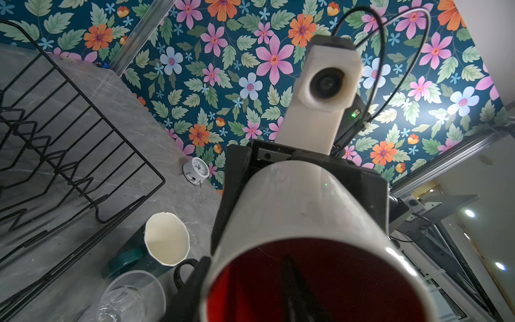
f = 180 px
- Hey, if someone wanted to slide the mug at x=156, y=248 so it lines up with the gripper, would they push it right or left in the photo?
= right
- For reaching the mug at x=156, y=248, does the dish rack at x=88, y=171 go up or down in the picture?
= down
- From the gripper, is the dish rack at x=88, y=171 toward the right or left edge of the image?
= left
